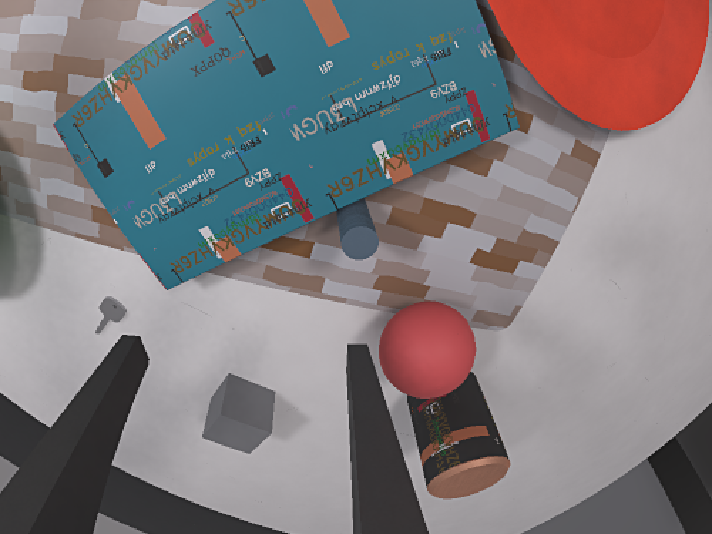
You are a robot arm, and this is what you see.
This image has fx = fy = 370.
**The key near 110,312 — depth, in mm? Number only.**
272

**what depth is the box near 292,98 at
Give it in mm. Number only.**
177

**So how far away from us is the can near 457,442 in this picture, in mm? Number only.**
274

